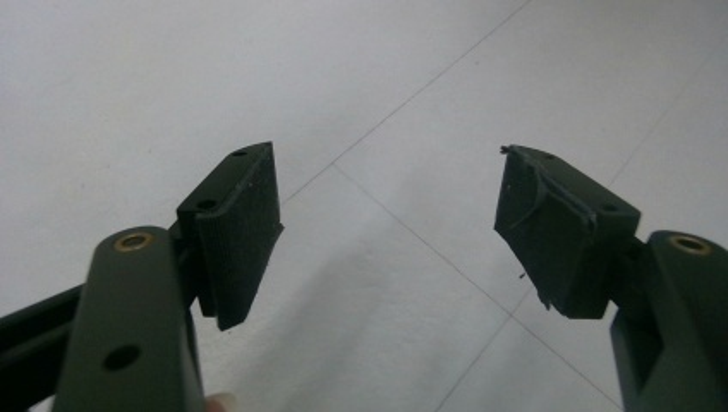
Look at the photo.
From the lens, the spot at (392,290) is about 137 millimeters away.
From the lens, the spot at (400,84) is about 184 millimeters away.
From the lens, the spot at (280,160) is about 165 millimeters away.
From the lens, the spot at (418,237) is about 147 millimeters away.
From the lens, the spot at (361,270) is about 141 millimeters away.
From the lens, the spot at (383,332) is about 130 millimeters away.
